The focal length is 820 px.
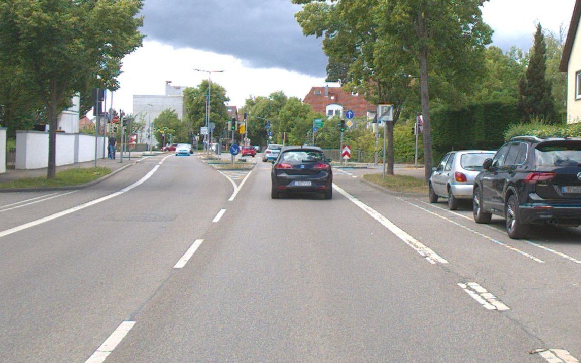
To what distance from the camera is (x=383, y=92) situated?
33.7 metres

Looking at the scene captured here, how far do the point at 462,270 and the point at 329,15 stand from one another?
23969 mm

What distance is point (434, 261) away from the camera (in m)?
11.0

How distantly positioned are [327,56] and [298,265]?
917 inches

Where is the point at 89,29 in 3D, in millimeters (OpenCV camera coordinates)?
(-6477, -4677, 26646)

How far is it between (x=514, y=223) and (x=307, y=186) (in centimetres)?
927

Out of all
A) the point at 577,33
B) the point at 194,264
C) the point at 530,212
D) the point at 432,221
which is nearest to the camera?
the point at 194,264

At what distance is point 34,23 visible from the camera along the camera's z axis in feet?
82.1

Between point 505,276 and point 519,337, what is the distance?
317cm

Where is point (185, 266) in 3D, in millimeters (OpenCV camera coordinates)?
(-1332, 1028, 10608)

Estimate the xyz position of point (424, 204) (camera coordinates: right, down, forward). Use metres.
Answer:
(3.49, 0.58, 21.22)

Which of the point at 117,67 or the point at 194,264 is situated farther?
the point at 117,67

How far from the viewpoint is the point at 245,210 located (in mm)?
19219

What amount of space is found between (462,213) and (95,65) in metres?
14.1

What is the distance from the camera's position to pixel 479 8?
965 inches

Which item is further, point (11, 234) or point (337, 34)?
point (337, 34)

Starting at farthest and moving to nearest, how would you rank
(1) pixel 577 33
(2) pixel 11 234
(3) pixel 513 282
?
(1) pixel 577 33 → (2) pixel 11 234 → (3) pixel 513 282

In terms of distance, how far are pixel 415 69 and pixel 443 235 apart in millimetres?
17409

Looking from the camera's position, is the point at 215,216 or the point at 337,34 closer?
the point at 215,216

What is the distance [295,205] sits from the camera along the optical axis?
21.0 meters

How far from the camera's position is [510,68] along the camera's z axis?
59.4m

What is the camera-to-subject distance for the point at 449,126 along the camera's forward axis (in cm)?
3636

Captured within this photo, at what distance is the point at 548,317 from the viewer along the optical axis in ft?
24.5
